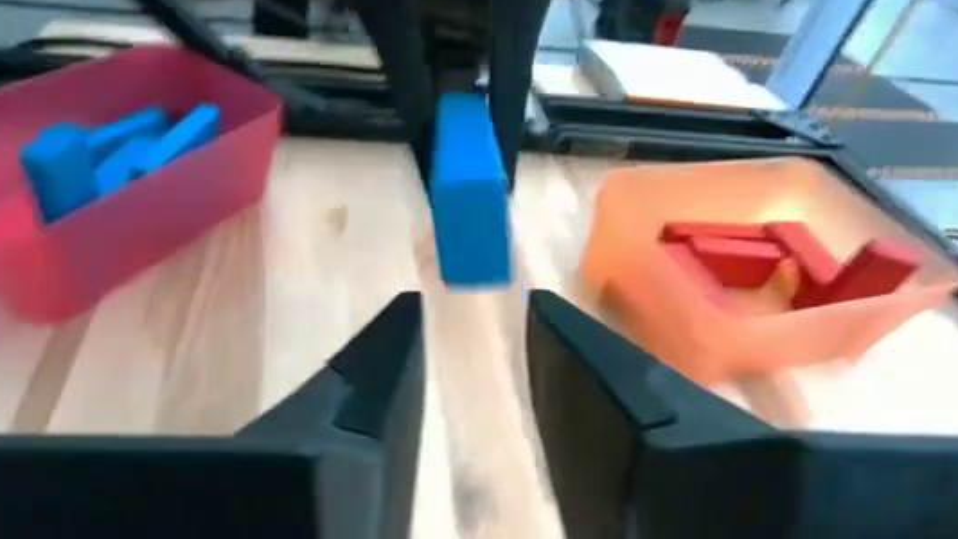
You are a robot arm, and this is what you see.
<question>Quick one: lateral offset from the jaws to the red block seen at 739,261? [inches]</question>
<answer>Should be 8.0 inches right.</answer>
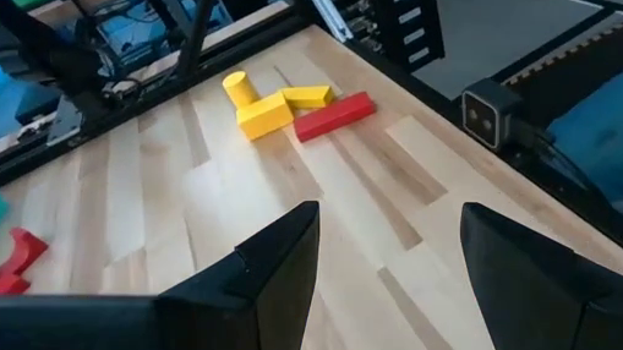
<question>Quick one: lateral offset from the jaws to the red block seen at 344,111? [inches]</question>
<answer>Should be 1.0 inches left.</answer>
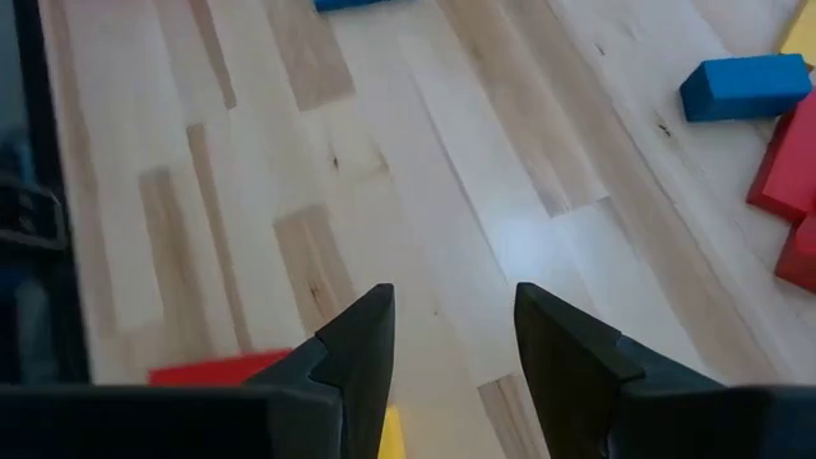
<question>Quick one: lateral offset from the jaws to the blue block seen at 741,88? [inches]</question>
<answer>Should be 7.7 inches right.</answer>
